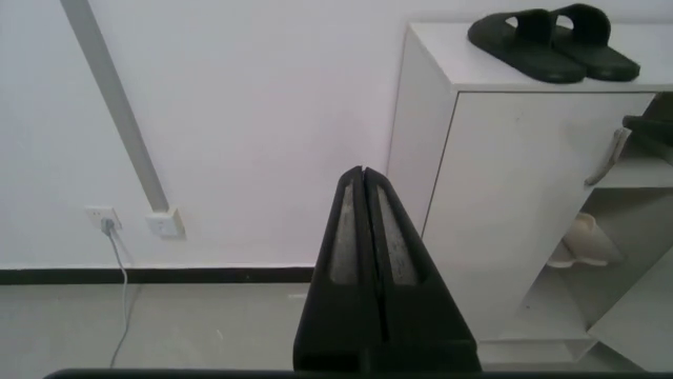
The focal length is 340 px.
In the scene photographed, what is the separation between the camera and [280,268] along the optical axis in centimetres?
114.3

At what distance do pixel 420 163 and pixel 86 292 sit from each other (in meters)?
1.176

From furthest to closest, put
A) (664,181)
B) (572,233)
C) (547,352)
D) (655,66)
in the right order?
(547,352), (572,233), (664,181), (655,66)

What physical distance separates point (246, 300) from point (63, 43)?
833 millimetres

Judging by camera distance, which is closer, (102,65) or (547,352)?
(102,65)

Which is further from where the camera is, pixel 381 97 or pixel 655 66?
pixel 381 97

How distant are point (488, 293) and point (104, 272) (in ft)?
3.803

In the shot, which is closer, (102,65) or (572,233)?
(102,65)

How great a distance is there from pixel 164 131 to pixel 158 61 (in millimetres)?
166

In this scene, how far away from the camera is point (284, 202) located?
978mm

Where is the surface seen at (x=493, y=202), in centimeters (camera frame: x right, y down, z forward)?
(27.1, 1.3, 58.6)

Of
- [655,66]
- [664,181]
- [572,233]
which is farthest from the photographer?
[572,233]

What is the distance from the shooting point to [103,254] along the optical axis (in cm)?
108.5

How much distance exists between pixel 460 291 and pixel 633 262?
435 mm

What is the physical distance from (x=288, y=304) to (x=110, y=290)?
60.2 centimetres

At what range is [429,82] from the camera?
551 mm

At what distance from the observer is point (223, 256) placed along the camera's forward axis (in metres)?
1.113

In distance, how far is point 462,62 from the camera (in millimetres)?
508

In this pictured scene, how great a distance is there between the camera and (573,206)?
0.604 meters

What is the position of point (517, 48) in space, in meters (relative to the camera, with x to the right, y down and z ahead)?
(0.275, -0.219, 0.513)

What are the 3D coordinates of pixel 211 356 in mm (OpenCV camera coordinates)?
(-364, 480, 1022)

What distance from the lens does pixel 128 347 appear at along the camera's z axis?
1.032 metres

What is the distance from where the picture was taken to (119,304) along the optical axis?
1120 mm
